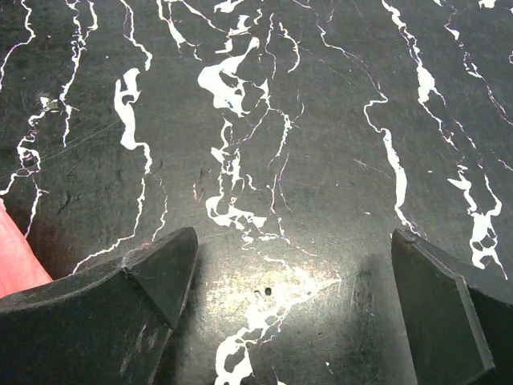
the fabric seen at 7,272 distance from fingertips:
9.9 centimeters
